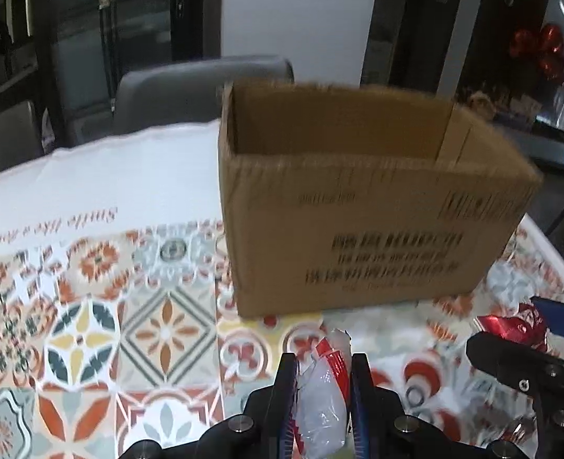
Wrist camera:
depth excess of pixel (542, 168) over pixel (324, 77) (cm): 90.3
pixel (113, 301) compared to pixel (397, 436), nearer: pixel (397, 436)
closer to camera (pixel (538, 84) vs pixel (403, 385)): pixel (403, 385)
pixel (479, 355) distance from viewpoint (cm): 11.1
true distance pixel (324, 77) to pixel (542, 168) (cm): 230.4
